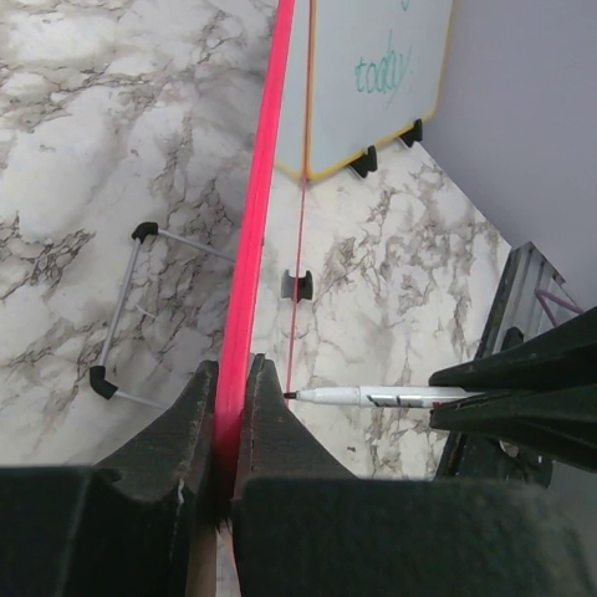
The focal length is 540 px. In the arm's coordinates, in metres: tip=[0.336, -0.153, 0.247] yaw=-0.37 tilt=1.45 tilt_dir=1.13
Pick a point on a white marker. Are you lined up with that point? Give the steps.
White marker: at (370, 397)
Where the gripper would land, going straight down: (46, 516)
Error right in the image ≈ 0.097 m
Error up in the image ≈ 0.030 m
Image right, in the arm's axes = (cos(yaw), sin(yaw)) = (cos(-0.37), sin(-0.37)) = (0.932, -0.362)
Image up, in the arm's axes = (-sin(yaw), cos(yaw)) = (0.362, 0.932)
Move = error right · image right + error up · image up = 0.097 · (0.932, -0.362) + 0.030 · (0.362, 0.932) = (0.101, -0.007) m
Target = tip + move = (0.336, -0.153) + (0.101, -0.007) = (0.437, -0.160) m
Length of the move = √(0.101² + (-0.007)²) = 0.101 m
Lined up (within 0.02 m)? 0.101 ≥ 0.02, so no
